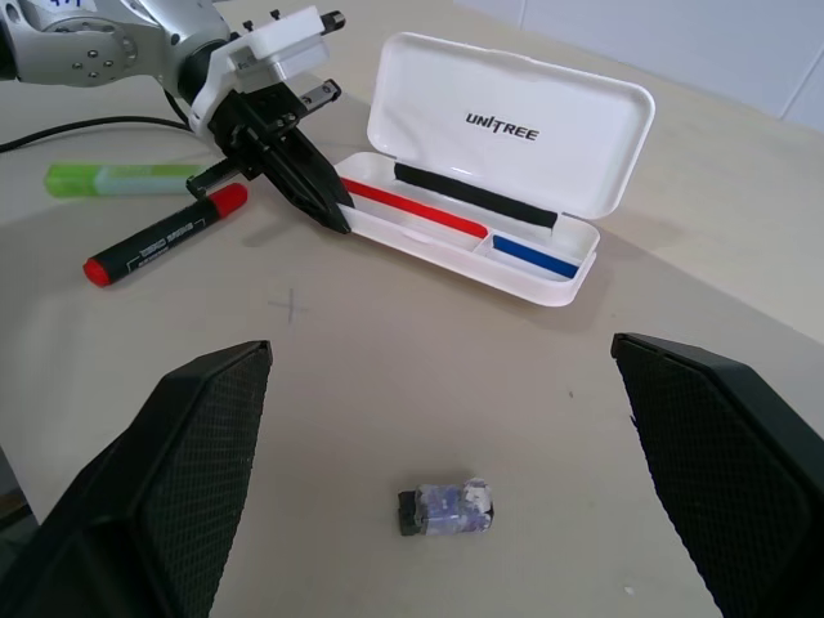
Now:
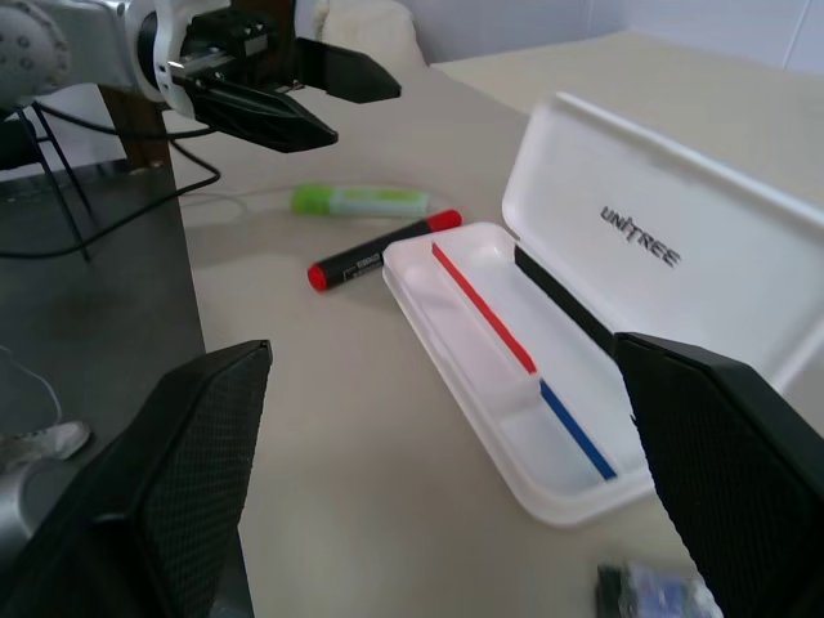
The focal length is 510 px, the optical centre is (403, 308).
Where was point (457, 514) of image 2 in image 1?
[281, 480]
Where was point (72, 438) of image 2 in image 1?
out of view
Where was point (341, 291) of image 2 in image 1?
[129, 283]
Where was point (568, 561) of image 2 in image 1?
[376, 495]
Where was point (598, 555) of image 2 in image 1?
[398, 484]
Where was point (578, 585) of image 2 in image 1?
[386, 511]
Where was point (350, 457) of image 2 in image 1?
hidden
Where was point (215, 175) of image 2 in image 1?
out of view
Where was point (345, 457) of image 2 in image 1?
hidden
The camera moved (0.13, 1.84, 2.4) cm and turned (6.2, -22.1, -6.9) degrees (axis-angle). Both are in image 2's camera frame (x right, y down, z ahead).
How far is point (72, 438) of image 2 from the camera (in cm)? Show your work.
Match in image 1: out of view, so can't triangulate
Depth by eye ~ 114.0 cm
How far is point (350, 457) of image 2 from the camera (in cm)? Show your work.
Match in image 1: hidden, so can't triangulate
Depth by eye ~ 22.1 cm
